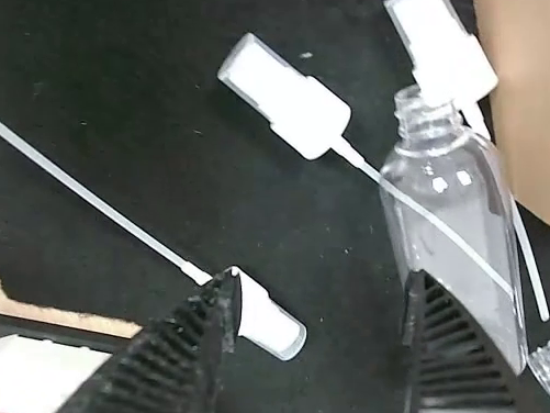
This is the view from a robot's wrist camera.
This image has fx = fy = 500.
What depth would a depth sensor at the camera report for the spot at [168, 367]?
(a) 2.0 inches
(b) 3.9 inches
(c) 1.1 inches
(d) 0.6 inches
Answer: b
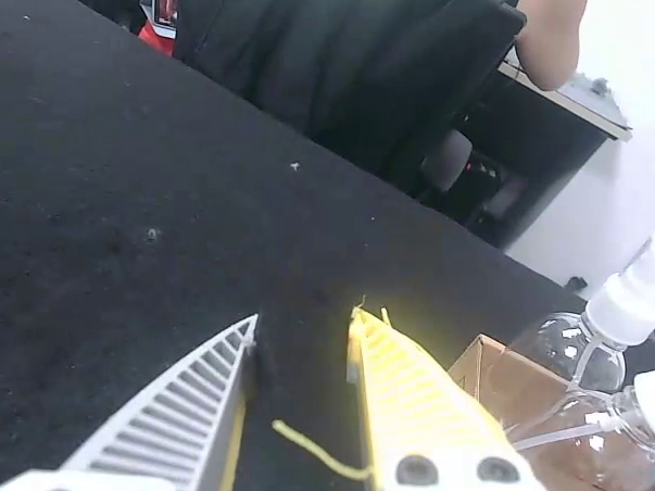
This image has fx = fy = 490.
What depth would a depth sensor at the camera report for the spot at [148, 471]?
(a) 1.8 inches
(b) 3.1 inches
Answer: b
